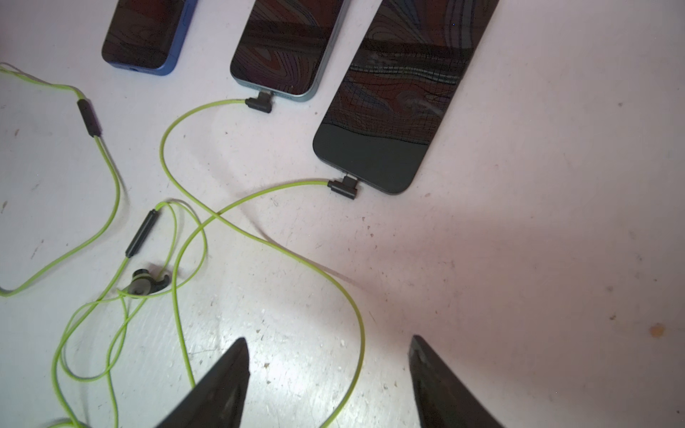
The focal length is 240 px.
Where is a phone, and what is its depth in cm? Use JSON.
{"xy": [381, 121], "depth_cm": 16.1}
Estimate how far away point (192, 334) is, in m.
0.167
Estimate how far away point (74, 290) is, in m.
0.187
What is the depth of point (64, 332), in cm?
17.9
